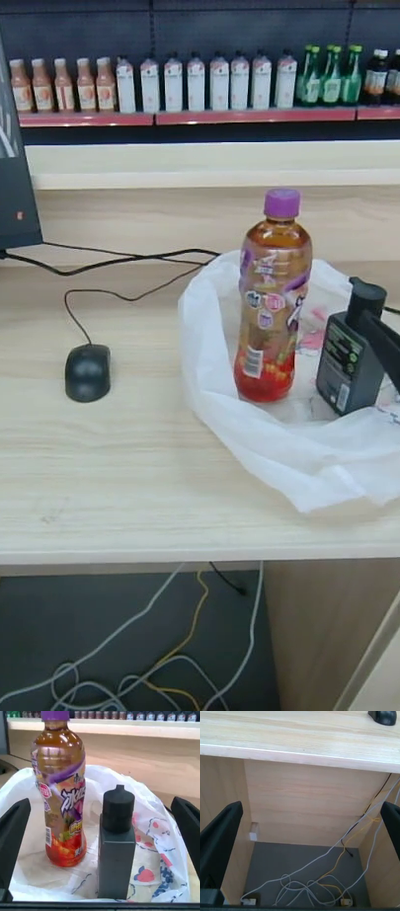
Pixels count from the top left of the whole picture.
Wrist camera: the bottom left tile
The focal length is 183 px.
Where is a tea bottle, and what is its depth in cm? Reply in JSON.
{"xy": [60, 794], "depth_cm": 21.7}
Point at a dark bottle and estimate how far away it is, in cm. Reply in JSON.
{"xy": [114, 850], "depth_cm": 18.6}
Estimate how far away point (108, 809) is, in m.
0.184
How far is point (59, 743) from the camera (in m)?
0.199
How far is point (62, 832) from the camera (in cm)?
25.2
